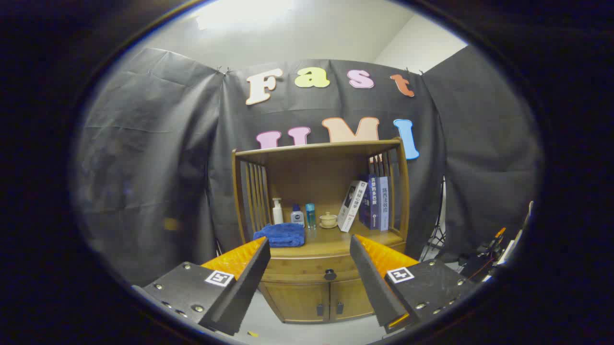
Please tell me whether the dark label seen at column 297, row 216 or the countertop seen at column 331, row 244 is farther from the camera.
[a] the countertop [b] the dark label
b
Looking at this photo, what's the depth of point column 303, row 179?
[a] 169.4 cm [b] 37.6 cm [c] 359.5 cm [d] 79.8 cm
d
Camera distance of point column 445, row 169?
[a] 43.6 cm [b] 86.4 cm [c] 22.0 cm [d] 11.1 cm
b
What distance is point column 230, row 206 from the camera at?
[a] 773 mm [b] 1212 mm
a
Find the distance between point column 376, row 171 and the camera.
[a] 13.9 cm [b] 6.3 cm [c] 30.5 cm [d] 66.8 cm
d
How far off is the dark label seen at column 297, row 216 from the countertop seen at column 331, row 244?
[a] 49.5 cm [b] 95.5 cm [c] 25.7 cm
c
